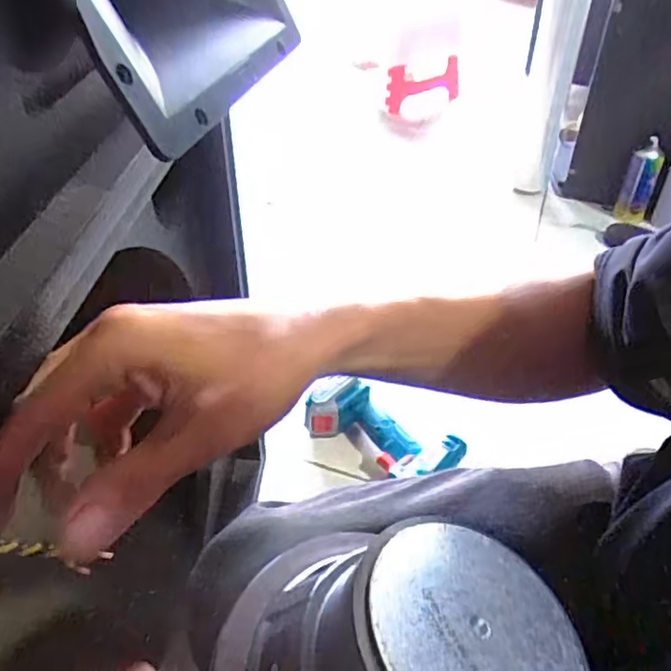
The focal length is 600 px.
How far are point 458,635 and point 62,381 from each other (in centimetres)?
17.0

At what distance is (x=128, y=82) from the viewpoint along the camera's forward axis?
0.246 metres

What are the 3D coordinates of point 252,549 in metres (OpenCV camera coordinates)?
(-0.042, 0.109, 0.314)

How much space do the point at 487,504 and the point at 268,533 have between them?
0.421ft

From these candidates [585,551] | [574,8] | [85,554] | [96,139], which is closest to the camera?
[85,554]

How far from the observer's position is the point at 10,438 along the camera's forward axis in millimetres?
218

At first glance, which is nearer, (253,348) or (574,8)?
(253,348)

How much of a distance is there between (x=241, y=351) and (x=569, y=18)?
4.162 feet

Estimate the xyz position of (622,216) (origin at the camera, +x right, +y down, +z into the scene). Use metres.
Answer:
(0.599, -0.248, 1.219)

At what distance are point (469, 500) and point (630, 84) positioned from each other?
3.941 ft

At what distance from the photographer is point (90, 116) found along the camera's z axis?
25.5cm

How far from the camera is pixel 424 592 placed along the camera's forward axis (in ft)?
0.755

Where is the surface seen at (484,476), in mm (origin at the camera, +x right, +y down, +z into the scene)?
(92, 87, 371)

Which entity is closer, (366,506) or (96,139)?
(96,139)

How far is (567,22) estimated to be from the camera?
46.95 inches

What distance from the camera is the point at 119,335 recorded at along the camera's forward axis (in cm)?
22.0

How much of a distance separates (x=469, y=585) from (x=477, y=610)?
10 mm

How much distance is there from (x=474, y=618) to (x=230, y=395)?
124mm

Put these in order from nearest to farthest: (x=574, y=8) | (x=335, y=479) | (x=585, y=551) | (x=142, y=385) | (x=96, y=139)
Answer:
(x=142, y=385) < (x=96, y=139) < (x=585, y=551) < (x=335, y=479) < (x=574, y=8)

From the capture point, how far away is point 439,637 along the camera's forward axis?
0.217m

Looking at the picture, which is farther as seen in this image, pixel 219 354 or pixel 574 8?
pixel 574 8

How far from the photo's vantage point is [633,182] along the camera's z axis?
1189 millimetres

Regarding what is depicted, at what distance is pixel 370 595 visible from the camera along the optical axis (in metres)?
0.221
